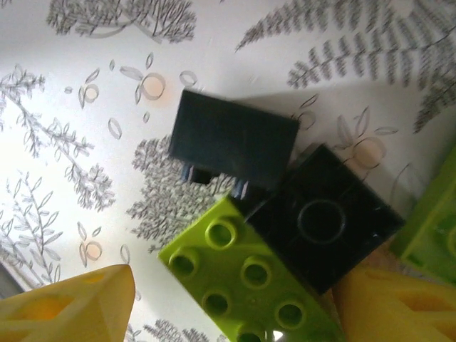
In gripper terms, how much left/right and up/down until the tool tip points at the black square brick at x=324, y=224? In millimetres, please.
Right: 26 mm, up: 24 mm.
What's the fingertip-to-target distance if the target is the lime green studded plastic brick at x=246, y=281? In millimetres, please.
About 11 mm.
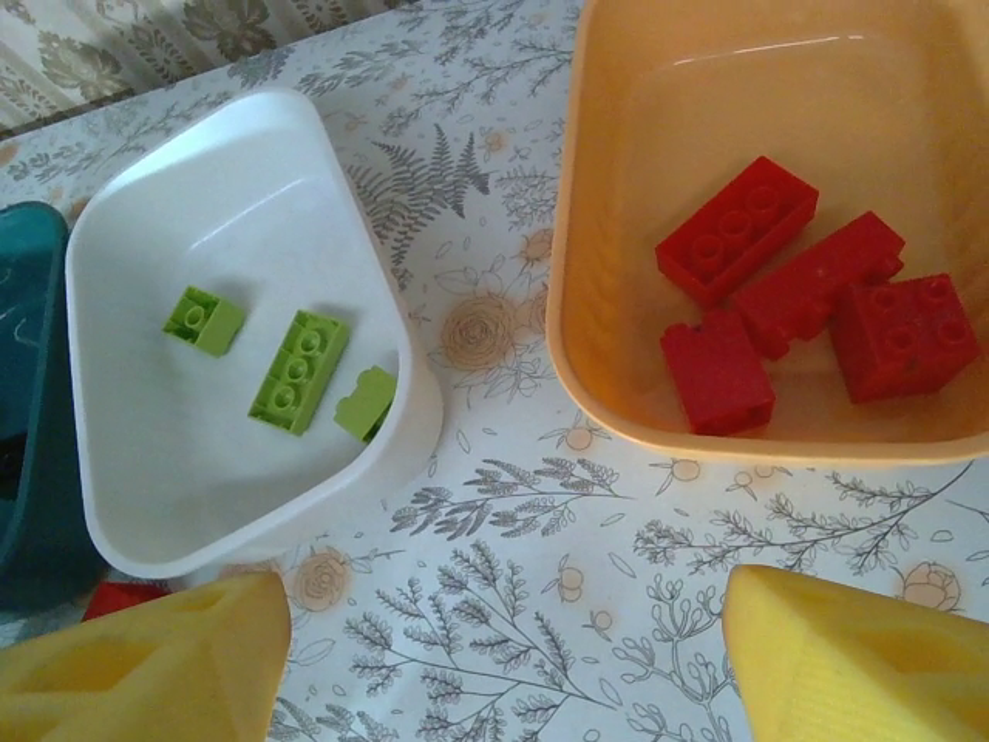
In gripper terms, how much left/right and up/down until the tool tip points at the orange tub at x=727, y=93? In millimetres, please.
Right: 119 mm, up: 71 mm.
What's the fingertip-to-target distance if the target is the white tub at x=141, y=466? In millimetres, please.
About 267 mm.
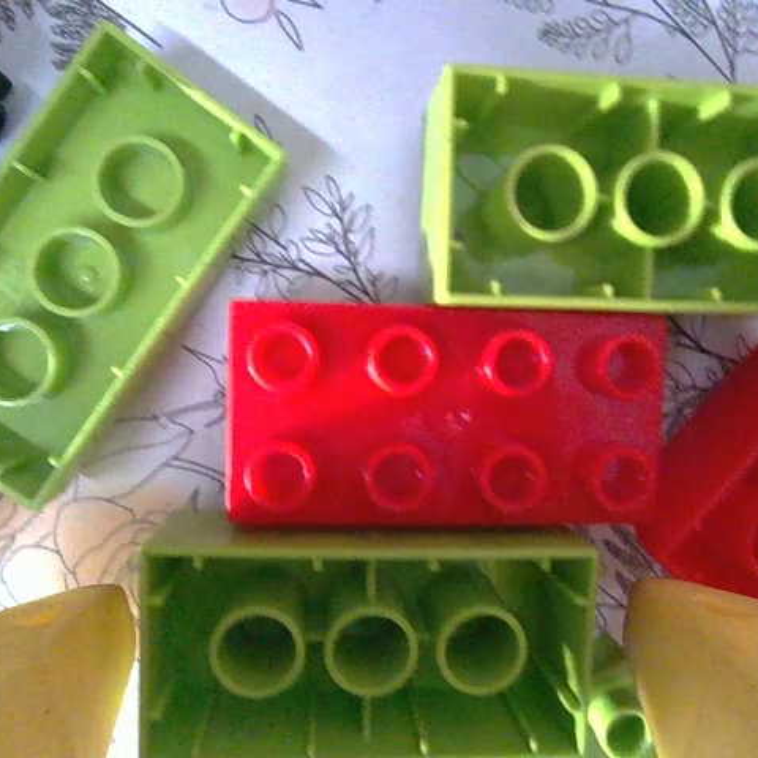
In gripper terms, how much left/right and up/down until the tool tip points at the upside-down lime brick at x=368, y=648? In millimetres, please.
Left: 2 mm, down: 4 mm.
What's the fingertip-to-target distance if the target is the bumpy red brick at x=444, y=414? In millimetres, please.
About 33 mm.
